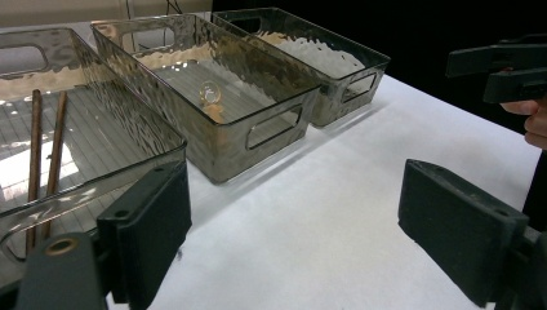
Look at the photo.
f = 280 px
Between the surface at (65, 211) and the surface at (416, 261), the one that lies farther from the camera is the surface at (416, 261).
Between the surface at (421, 296) and the surface at (101, 78), the one that lies farther from the camera is the surface at (101, 78).
Between the surface at (505, 45) and the surface at (470, 275), the one that lies farther from the camera is the surface at (505, 45).
